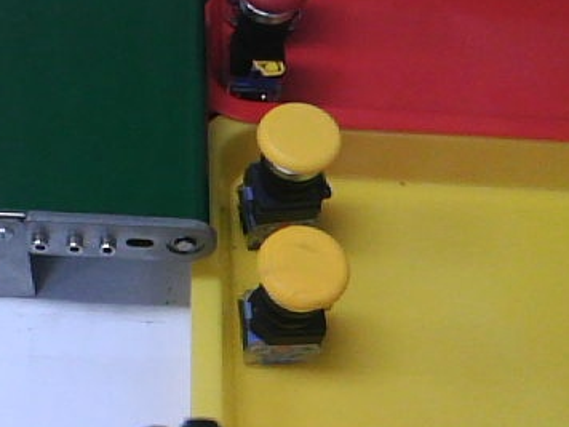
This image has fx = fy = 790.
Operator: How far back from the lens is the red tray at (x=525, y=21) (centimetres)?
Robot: 50.2
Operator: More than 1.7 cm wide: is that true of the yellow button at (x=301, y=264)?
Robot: yes
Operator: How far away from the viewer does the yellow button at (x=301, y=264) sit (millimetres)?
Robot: 317
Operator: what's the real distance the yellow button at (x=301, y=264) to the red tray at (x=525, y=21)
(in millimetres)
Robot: 296
